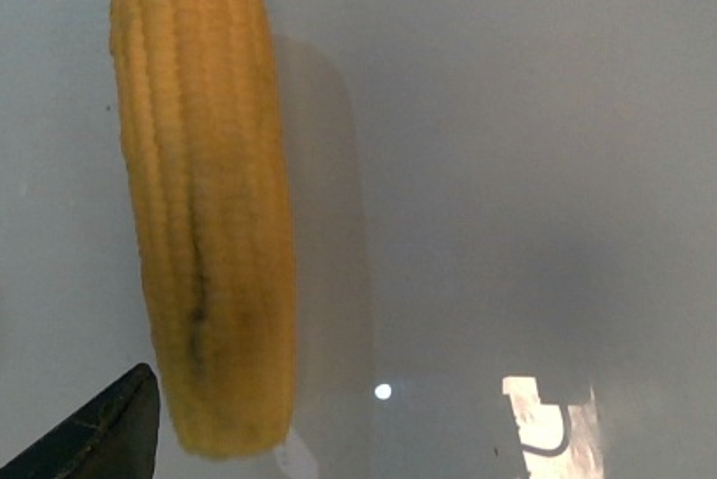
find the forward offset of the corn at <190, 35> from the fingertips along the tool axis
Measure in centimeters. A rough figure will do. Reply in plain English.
The corn at <190, 35> is 12 cm ahead.

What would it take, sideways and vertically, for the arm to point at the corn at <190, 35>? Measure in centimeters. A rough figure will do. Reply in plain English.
6 cm to the left and 2 cm up, roughly.

